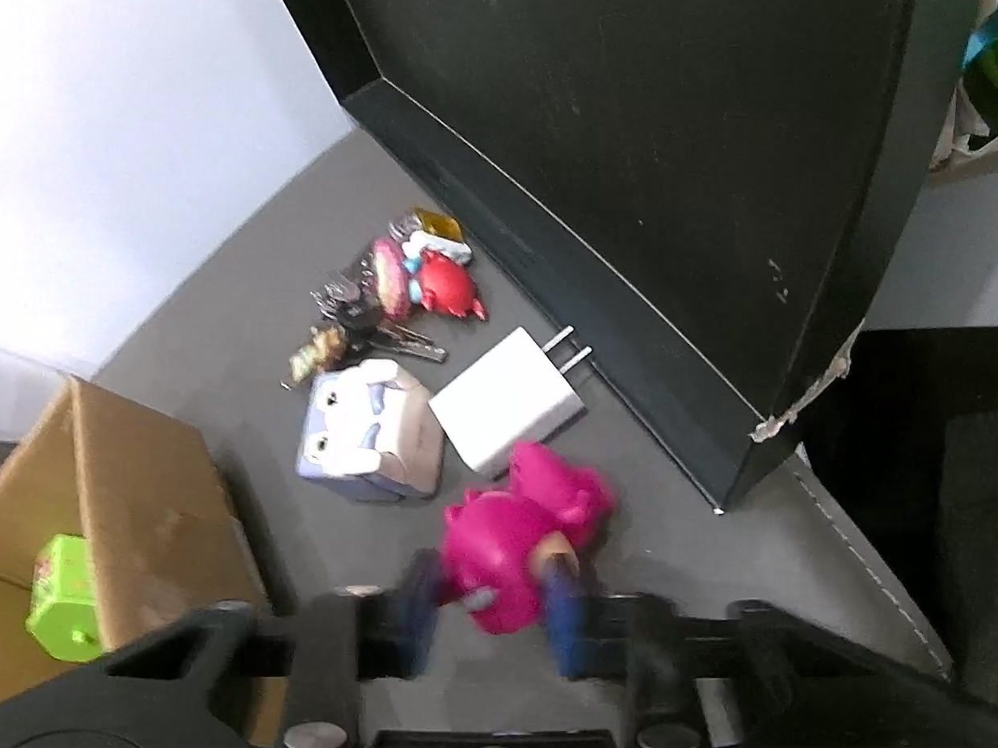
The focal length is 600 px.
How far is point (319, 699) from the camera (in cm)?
6.4
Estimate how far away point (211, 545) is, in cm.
22.4
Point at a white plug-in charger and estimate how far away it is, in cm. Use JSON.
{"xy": [515, 395], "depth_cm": 22.7}
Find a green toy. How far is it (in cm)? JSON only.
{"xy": [61, 621], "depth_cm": 23.1}
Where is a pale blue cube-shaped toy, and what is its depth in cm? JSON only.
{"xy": [371, 431], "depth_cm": 21.9}
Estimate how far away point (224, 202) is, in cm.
37.1
